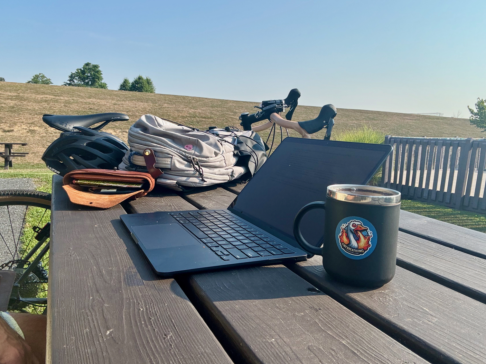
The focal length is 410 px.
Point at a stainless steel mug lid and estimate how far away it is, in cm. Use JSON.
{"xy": [363, 194], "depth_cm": 48.5}
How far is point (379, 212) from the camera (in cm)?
43.1
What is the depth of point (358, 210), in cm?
43.5
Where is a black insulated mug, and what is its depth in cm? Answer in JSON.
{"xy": [357, 233], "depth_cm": 44.1}
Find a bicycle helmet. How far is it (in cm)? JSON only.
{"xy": [84, 150], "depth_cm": 115.9}
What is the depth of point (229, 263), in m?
0.491
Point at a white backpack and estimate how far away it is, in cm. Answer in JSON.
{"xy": [192, 152], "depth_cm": 97.2}
